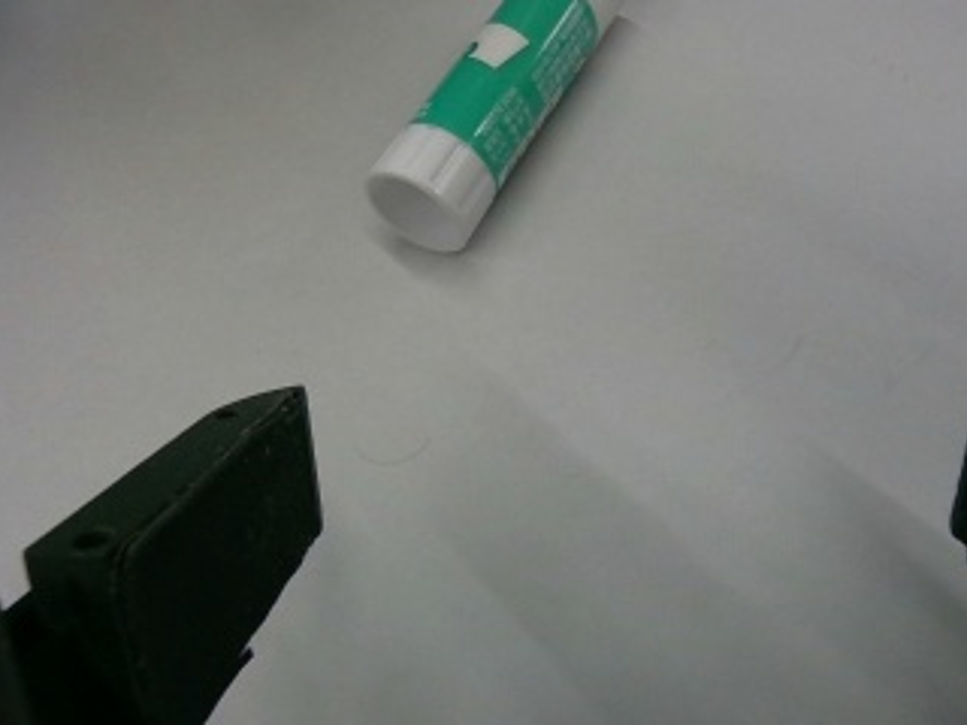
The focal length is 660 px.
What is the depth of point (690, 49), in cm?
18.1
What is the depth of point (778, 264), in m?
0.142
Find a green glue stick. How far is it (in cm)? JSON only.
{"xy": [439, 176], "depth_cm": 13.6}
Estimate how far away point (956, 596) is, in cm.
10.6
